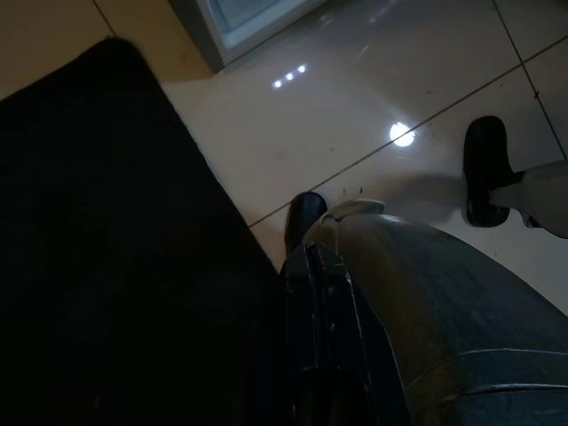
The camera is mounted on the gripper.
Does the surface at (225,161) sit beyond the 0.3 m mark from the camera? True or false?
true
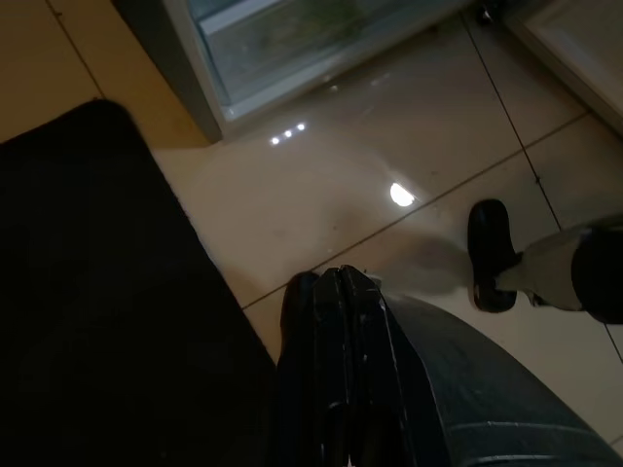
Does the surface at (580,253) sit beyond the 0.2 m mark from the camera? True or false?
true
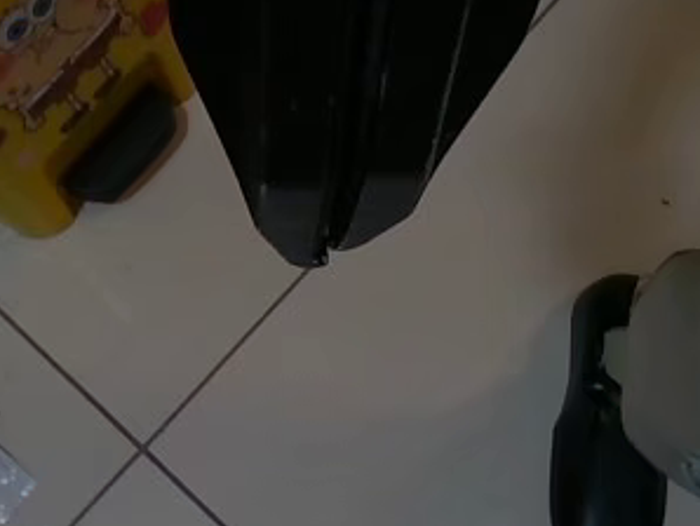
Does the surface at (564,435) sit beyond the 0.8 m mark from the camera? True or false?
false
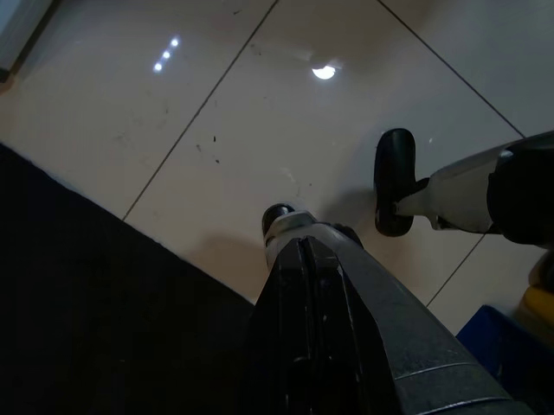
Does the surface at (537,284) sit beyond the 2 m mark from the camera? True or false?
false
